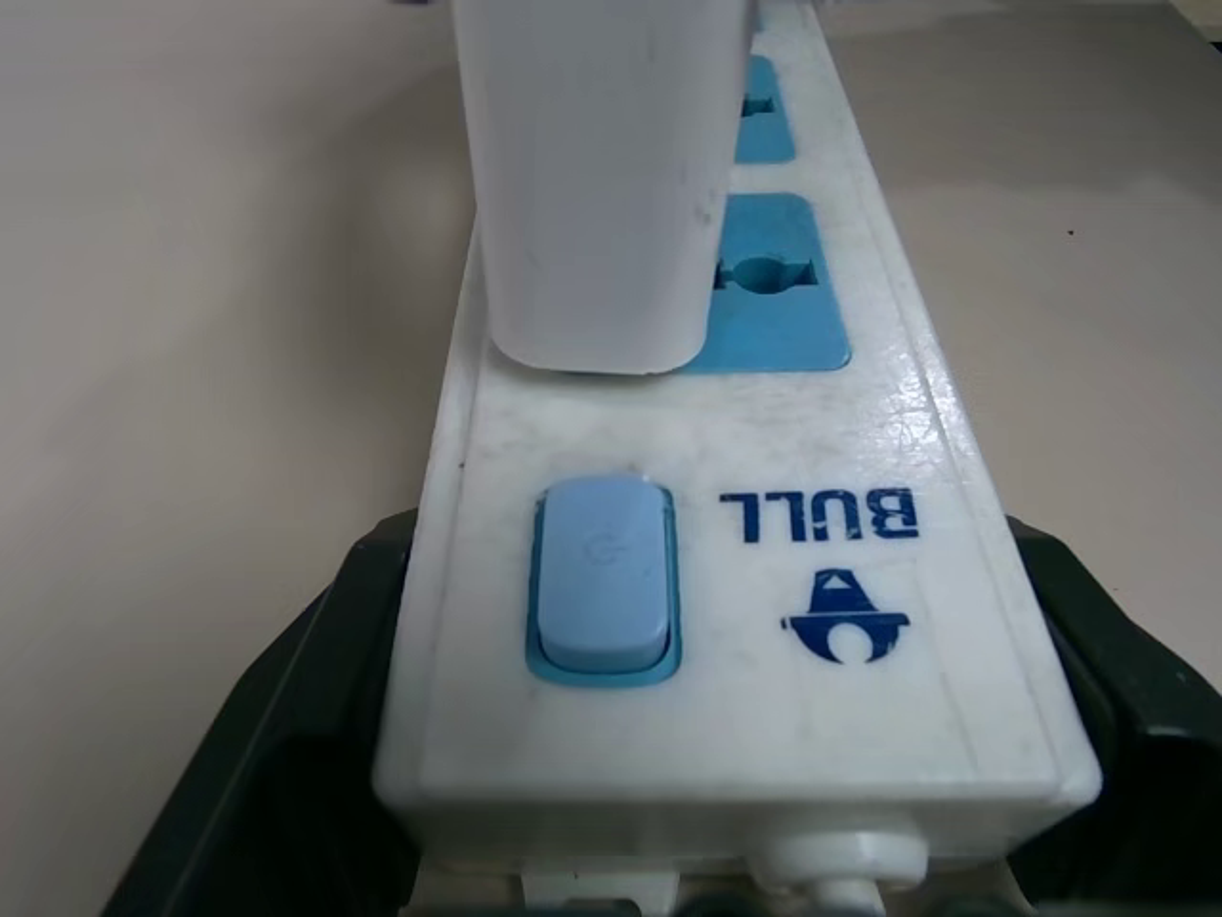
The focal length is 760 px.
Compared to 0.03 m, is the blue switch at (x=604, y=587) wider?
No
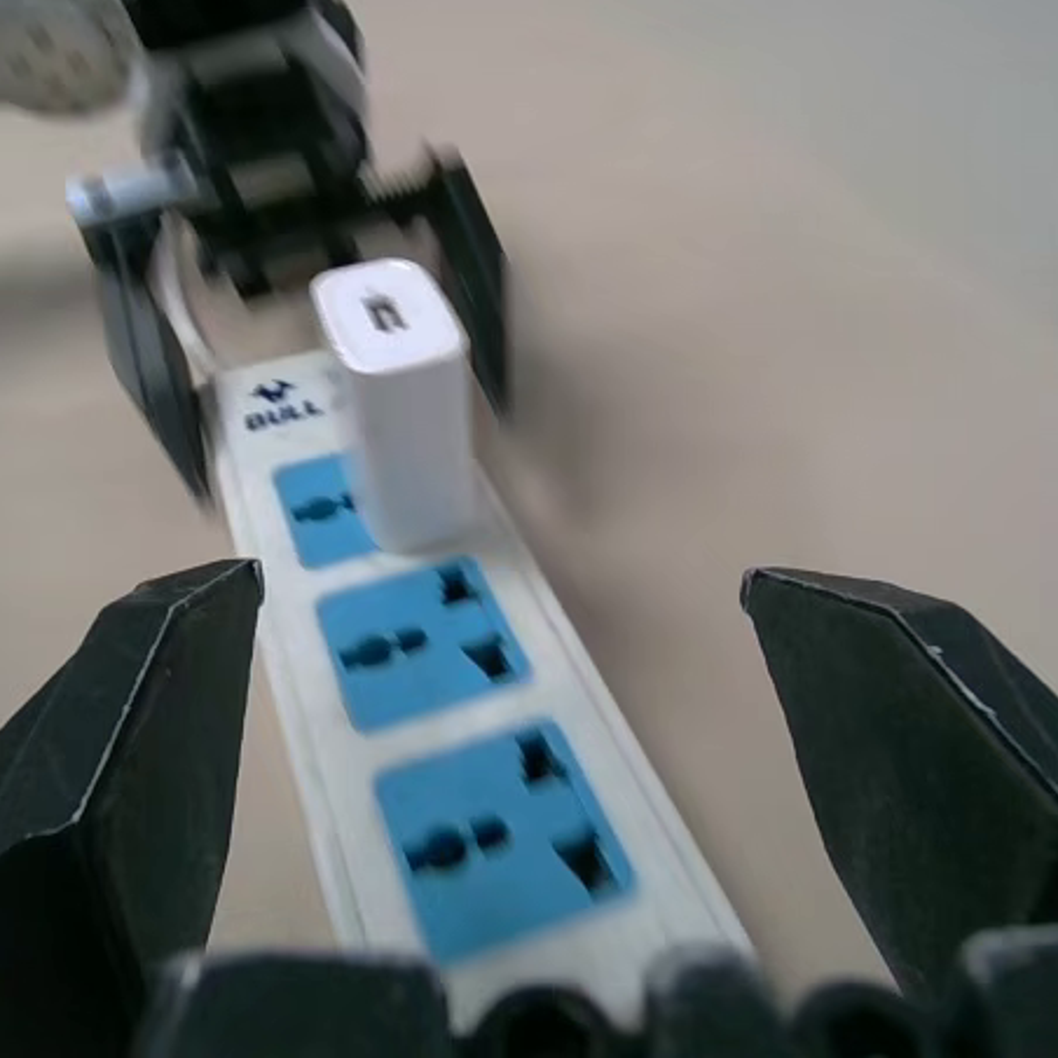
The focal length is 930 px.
Compared to 0.01 m, is the white charger wider?
Yes
